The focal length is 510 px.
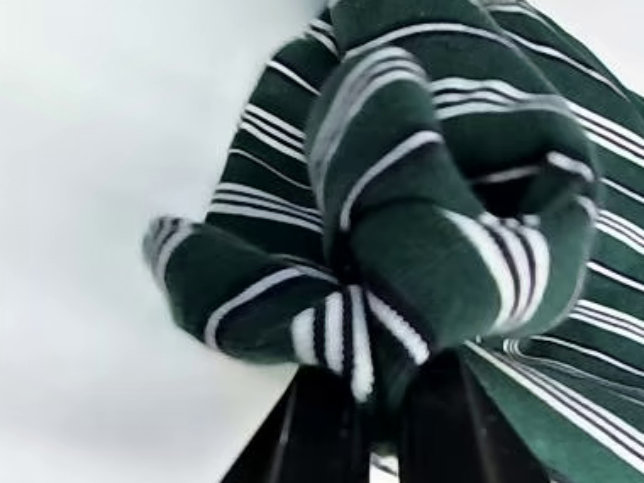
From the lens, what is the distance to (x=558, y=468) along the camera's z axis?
14.0 centimetres

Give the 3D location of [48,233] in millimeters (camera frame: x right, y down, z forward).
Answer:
(-77, -2, 162)

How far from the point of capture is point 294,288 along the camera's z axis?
0.08 meters

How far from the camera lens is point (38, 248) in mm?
160

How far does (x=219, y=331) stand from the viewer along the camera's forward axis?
8.4cm

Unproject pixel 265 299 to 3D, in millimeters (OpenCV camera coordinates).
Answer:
(-9, 9, 81)

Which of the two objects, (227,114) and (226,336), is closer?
(226,336)

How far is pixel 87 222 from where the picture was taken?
6.50 inches

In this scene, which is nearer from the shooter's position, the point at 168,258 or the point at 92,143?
the point at 168,258

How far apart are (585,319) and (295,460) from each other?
15.7 centimetres

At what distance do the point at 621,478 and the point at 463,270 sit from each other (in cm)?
11.9

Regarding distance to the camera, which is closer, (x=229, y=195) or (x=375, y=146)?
(x=375, y=146)

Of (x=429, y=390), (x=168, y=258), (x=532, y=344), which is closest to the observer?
(x=429, y=390)

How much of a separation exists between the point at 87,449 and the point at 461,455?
0.12 meters

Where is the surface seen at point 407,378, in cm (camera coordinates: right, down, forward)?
(1.1, 1.8, 6.7)

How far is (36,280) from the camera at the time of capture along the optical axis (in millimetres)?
158

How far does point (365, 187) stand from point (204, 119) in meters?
0.11

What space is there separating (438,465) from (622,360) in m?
0.16

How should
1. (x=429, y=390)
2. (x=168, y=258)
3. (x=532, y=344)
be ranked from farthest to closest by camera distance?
(x=532, y=344) > (x=168, y=258) > (x=429, y=390)

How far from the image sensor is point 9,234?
16.0cm

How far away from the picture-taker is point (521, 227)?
81 mm

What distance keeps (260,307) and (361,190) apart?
2.5 cm

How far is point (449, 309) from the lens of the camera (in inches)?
2.75
